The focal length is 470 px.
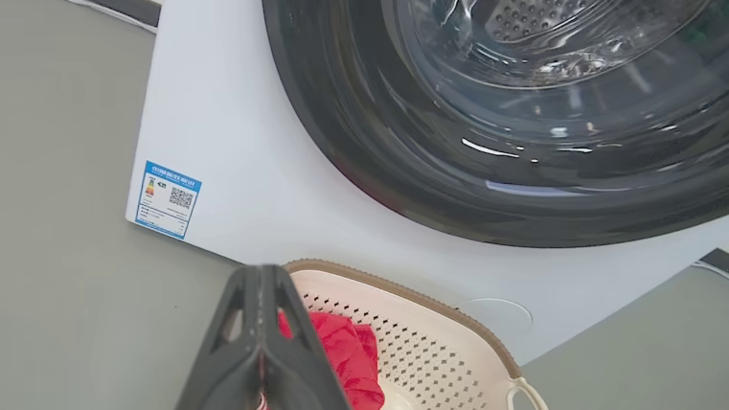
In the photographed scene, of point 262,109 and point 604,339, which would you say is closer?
point 262,109

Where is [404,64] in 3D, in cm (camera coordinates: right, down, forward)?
(3.4, -13.0, 46.4)

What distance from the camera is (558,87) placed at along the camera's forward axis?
0.510m

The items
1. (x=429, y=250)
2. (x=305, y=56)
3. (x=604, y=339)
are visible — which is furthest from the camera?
(x=604, y=339)

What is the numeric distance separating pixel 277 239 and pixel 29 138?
38.1 centimetres

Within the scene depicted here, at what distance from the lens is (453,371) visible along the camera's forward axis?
0.597m

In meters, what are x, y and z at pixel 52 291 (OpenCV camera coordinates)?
(-0.352, 0.097, 0.473)

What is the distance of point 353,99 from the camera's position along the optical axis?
46.8cm

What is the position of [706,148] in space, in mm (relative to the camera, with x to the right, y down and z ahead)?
(304, -50, 487)

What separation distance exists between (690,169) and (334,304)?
369 mm

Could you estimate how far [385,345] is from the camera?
1.980ft

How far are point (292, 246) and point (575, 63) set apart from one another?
0.359m

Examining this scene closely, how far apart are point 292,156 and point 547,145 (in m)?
0.258

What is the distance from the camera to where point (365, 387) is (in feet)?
1.681

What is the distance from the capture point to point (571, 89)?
51.1 cm

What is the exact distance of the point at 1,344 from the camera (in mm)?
408

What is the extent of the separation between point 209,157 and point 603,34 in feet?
1.321

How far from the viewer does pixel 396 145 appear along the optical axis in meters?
0.490

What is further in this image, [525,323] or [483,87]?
[525,323]

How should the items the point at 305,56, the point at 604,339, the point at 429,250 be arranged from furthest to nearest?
the point at 604,339 → the point at 429,250 → the point at 305,56

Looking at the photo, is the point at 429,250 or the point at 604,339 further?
the point at 604,339

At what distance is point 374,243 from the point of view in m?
0.598

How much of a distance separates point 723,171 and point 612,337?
64.7 cm
